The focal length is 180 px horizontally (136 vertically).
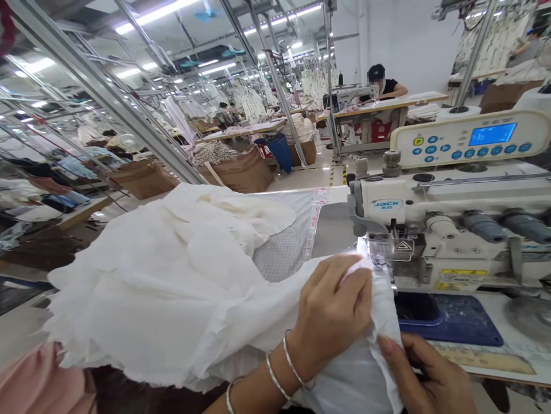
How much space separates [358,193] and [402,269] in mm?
170

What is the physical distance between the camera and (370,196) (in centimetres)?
18.1

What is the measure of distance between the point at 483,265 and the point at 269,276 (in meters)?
0.342

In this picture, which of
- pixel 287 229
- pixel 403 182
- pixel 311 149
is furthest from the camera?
pixel 311 149

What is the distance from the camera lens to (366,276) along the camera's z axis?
0.182 m

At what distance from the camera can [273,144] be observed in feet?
6.497

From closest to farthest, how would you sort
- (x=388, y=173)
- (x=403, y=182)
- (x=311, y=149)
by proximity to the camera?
(x=403, y=182) < (x=388, y=173) < (x=311, y=149)

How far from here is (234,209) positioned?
1.718 ft

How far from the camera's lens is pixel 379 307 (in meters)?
0.186

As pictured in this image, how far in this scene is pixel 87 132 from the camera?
4770 mm

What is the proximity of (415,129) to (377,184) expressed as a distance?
0.103m

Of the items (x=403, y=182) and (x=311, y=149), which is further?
(x=311, y=149)

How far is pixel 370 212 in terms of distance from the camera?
0.190 meters

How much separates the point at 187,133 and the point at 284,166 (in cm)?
223.0

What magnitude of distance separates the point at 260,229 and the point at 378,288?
311mm

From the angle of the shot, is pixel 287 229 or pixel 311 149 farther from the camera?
pixel 311 149

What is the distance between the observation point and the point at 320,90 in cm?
338.1

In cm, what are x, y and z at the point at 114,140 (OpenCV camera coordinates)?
(-261.1, -146.0, 352.9)

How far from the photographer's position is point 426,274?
199 millimetres

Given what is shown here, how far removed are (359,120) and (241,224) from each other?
2.116 metres

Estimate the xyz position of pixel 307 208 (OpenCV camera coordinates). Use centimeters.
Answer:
(10.1, 0.5, 54.3)

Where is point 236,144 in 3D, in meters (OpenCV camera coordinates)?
(-0.407, -0.895, 2.064)
